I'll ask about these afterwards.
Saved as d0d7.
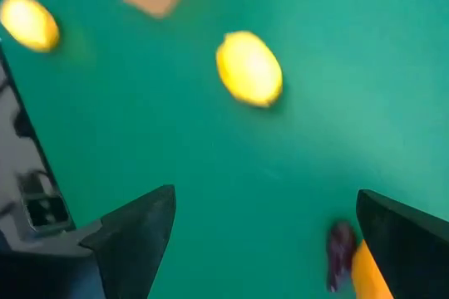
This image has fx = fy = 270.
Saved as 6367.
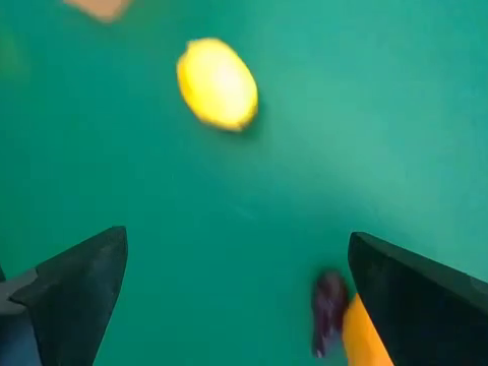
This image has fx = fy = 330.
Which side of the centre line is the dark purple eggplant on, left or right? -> right
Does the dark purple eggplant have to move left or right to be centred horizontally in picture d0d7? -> left
